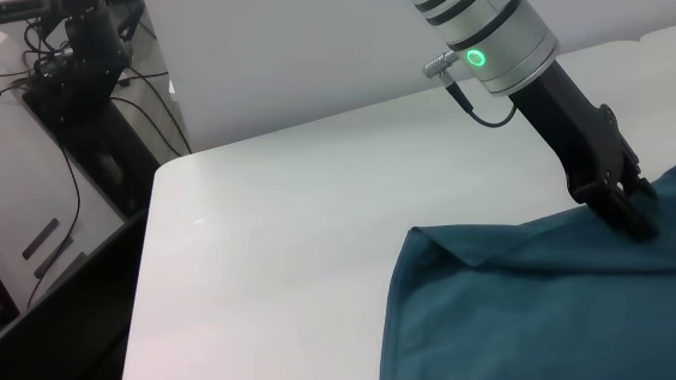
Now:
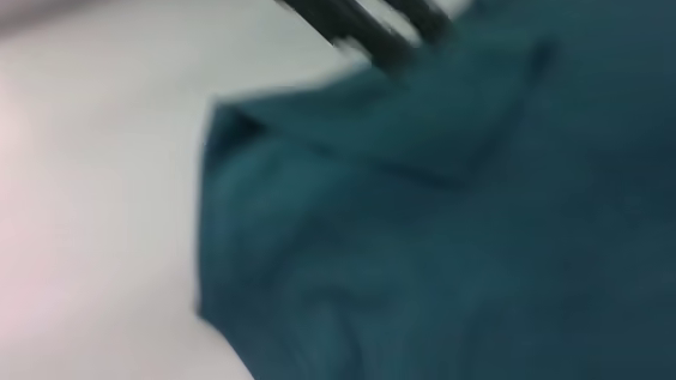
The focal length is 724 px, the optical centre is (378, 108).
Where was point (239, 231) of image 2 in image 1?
[425, 366]
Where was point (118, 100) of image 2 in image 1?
[317, 214]
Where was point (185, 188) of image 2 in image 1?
[373, 310]
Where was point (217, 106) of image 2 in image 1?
[412, 232]
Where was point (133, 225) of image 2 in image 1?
[318, 340]
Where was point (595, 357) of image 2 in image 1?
out of view
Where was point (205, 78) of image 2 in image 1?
[402, 204]
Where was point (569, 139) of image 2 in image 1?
out of view
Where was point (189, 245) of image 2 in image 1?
[372, 370]
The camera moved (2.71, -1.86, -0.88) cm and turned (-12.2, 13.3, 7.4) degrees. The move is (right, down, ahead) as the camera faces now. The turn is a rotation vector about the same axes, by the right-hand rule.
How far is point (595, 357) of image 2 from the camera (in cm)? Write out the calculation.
In image 1: out of view, so can't triangulate
Estimated depth ≈ 35.6 cm
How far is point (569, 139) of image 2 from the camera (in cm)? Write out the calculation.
In image 1: out of view, so can't triangulate
Estimated depth ≈ 48.5 cm
